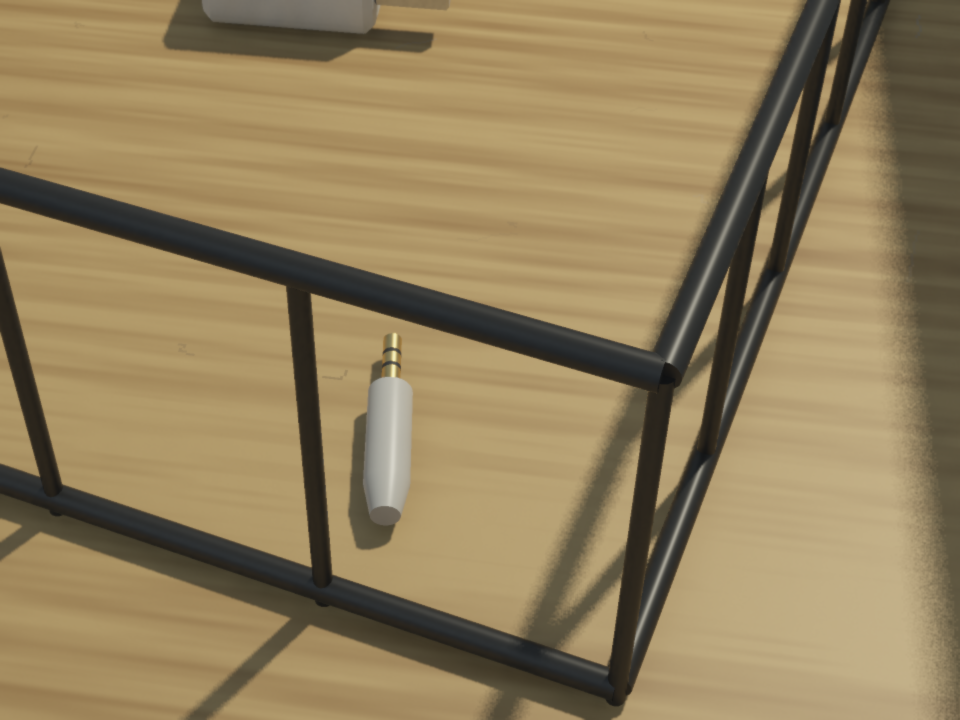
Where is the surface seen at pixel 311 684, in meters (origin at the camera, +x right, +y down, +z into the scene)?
(-0.027, 0.051, 0.252)

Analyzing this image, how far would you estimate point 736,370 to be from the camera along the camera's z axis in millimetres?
294

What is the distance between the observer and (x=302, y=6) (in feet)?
1.208

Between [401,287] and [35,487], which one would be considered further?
[35,487]

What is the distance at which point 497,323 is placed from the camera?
0.202 meters

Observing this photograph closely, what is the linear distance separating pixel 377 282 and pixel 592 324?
0.360 ft

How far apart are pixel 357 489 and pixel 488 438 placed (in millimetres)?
26

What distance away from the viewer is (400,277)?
318 mm

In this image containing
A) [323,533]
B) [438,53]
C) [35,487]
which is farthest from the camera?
[438,53]

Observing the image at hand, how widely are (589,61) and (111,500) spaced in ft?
0.531

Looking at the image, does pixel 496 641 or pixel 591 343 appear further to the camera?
pixel 496 641

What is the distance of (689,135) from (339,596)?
0.146 metres

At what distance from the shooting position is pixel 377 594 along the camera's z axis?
258mm

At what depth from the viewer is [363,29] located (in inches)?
14.63

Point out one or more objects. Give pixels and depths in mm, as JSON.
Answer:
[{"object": "plug", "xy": [388, 438], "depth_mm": 278}]

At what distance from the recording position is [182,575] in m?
0.266

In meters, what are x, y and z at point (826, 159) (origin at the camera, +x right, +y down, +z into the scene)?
(0.074, -0.043, 0.339)

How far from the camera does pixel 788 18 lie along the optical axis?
0.385 m
